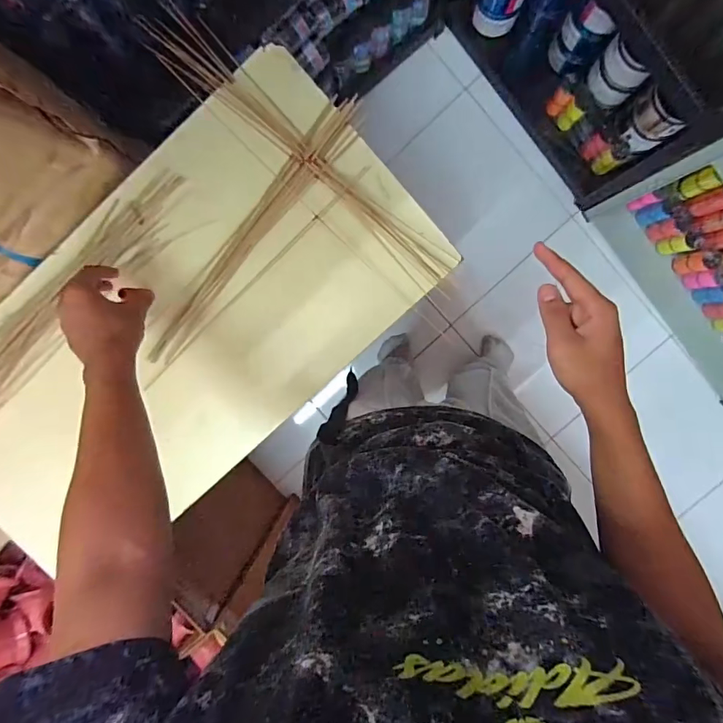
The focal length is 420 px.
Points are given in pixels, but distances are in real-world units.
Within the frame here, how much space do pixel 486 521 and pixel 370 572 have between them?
0.088 m

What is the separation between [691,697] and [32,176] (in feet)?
2.349

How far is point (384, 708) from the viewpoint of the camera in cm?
18.3

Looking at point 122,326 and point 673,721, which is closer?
point 673,721

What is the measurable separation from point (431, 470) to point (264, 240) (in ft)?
1.371

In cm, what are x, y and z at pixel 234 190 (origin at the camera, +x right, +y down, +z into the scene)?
(-18.0, -24.8, 63.1)

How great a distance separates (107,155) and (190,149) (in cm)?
10.3

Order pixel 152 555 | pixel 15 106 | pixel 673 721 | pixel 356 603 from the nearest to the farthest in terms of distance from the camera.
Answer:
pixel 673 721 → pixel 356 603 → pixel 152 555 → pixel 15 106

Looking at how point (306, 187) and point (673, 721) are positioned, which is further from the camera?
point (306, 187)

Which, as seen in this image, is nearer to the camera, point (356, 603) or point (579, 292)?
point (356, 603)

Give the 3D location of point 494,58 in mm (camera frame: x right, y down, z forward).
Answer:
(396, -887, 1208)

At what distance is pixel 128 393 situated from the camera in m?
0.454

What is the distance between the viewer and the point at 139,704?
24.0 centimetres

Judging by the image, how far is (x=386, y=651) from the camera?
0.211 meters

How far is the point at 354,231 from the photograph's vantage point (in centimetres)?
59.7

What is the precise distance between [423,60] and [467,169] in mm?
335

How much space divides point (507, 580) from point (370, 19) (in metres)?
1.264

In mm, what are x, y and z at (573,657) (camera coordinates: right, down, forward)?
(104, 144, 196)

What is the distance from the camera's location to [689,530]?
5.884 feet

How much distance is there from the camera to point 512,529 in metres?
0.305

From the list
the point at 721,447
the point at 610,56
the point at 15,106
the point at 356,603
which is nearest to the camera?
the point at 356,603

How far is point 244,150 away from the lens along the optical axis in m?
0.607

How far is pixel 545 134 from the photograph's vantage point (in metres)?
1.224
